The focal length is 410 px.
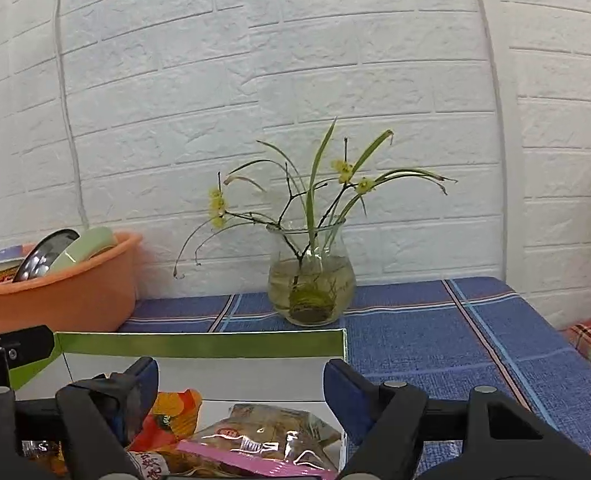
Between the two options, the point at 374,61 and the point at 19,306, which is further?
the point at 374,61

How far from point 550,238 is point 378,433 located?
61.6 cm

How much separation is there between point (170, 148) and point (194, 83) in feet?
0.335

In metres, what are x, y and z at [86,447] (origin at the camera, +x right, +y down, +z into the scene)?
(-0.036, 0.037, 0.059)

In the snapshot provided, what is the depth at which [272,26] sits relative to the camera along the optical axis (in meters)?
0.526

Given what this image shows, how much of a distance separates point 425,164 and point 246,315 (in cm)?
32.1

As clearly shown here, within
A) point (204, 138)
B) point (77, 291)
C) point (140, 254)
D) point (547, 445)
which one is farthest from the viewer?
point (140, 254)

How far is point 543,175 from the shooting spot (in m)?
0.534

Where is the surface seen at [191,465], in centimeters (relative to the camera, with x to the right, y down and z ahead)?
(-4.5, 10.4, 16.6)

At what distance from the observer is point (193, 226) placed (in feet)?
1.980

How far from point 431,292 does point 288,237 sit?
0.704 feet

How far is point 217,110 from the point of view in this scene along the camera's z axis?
22.08 inches

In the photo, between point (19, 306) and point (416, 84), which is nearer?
point (19, 306)

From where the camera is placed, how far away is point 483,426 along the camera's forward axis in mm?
70

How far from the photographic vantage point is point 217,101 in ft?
1.830

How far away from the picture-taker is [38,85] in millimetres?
568

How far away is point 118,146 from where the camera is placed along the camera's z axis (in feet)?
1.919

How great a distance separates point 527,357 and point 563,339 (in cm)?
5.8

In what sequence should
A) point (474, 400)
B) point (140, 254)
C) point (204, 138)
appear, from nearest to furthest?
point (474, 400), point (204, 138), point (140, 254)

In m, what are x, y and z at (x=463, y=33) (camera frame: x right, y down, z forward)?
(0.246, -0.292, 0.502)

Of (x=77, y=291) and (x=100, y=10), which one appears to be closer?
(x=77, y=291)

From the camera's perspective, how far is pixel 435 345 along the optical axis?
403mm

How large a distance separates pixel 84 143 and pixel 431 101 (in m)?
0.528
